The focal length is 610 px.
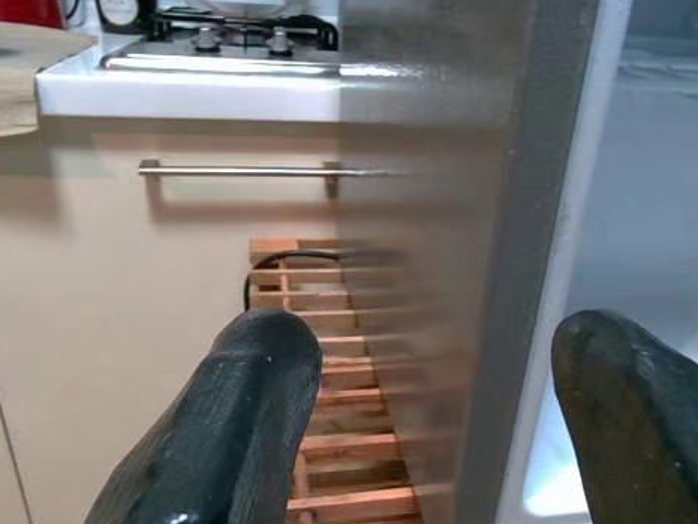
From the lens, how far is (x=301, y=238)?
651mm

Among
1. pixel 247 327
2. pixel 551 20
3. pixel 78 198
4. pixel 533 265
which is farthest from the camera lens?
pixel 78 198

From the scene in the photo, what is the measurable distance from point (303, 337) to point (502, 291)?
0.14 metres

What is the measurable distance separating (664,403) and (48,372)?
71.9 centimetres

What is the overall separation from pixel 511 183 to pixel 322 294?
35.9 centimetres

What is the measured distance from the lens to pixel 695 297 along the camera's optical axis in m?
0.47

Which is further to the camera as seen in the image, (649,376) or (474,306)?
(474,306)

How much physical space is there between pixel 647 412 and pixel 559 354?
34 millimetres

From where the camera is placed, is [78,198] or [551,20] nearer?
[551,20]

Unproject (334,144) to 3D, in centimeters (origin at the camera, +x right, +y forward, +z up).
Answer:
(-1.3, 61.6, 11.8)

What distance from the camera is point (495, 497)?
265 mm

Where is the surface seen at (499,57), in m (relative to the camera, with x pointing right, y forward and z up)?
(0.051, 0.201, 0.068)

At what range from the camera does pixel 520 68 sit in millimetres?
187

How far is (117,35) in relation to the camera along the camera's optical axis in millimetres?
925

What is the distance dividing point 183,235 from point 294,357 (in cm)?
57.2

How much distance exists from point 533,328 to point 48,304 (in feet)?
1.85

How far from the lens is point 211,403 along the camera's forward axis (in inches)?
2.69

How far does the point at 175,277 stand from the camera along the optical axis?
650mm

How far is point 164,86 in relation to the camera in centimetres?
56.5

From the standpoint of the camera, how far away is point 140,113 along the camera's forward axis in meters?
0.57

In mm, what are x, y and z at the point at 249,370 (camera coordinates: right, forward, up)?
(-12, 75, -13)

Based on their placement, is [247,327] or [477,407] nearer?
[247,327]

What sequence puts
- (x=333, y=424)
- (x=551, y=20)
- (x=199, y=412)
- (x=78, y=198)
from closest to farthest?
(x=199, y=412) → (x=551, y=20) → (x=333, y=424) → (x=78, y=198)
